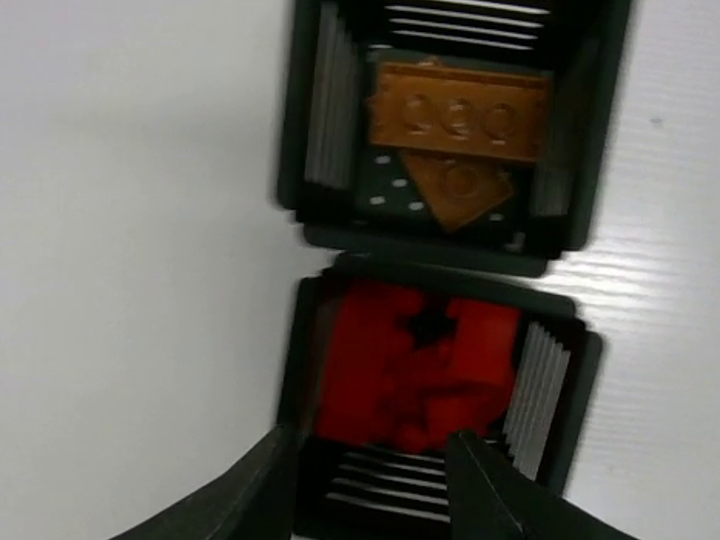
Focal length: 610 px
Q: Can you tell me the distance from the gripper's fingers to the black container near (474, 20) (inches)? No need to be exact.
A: 6 inches from the fingertips.
